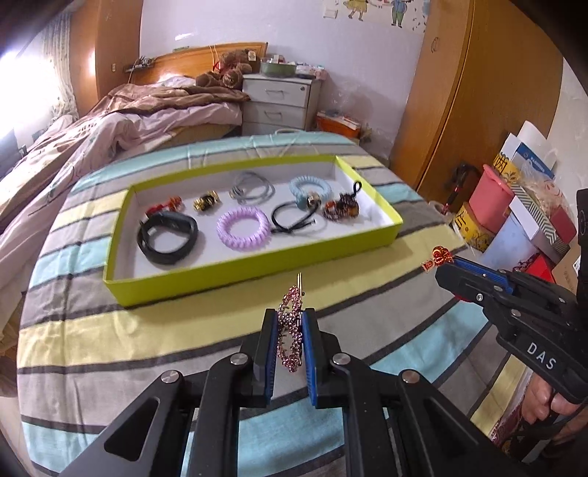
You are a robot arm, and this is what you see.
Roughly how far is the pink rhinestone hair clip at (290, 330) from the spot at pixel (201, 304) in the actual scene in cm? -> 8.0
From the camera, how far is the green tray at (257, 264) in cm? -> 17.2
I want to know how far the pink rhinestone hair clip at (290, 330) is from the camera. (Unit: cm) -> 12.5
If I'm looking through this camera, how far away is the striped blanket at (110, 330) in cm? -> 13.2
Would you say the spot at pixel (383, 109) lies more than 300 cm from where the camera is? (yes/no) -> no
